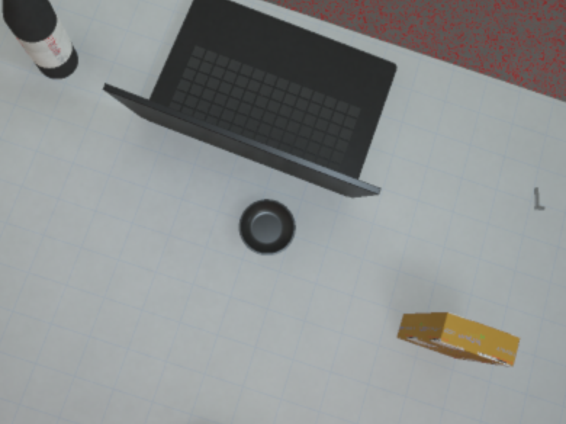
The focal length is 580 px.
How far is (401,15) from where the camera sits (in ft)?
5.95

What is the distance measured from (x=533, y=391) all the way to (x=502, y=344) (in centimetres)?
21.8

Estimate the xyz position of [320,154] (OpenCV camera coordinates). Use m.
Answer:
(0.054, -0.083, 0.851)

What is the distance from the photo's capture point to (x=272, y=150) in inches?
25.31

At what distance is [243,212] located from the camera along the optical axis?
2.693 feet

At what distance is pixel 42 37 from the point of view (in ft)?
2.38

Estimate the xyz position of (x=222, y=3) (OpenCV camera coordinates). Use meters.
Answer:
(-0.092, -0.316, 0.880)

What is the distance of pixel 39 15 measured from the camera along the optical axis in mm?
699

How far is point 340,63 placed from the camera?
0.88 m

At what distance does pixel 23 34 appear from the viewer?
27.95 inches

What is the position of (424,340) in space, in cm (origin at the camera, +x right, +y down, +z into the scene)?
(17.1, 15.5, 71.3)

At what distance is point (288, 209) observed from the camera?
32.61 inches

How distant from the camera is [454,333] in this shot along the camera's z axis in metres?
0.67
